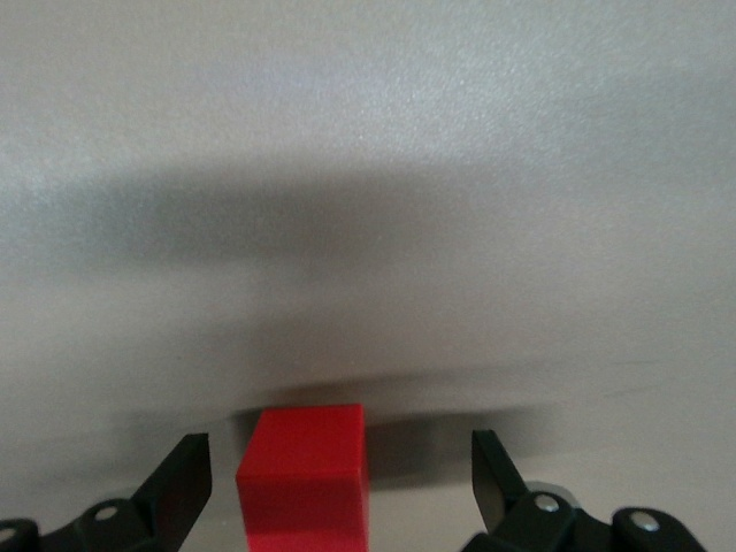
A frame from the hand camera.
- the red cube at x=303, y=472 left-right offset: Left by 9 mm.
